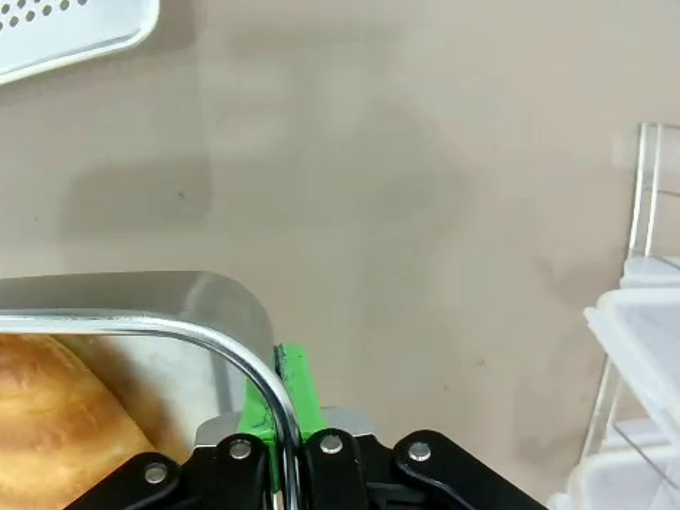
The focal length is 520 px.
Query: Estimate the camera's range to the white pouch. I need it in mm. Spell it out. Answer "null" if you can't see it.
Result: null
Query: Is the roll at less than 75 millimetres from the camera? Reply YES or NO. Answer "null" if you can't see it.
Result: NO.
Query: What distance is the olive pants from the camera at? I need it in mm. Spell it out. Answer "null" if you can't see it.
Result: null
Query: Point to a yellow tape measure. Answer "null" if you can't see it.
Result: null
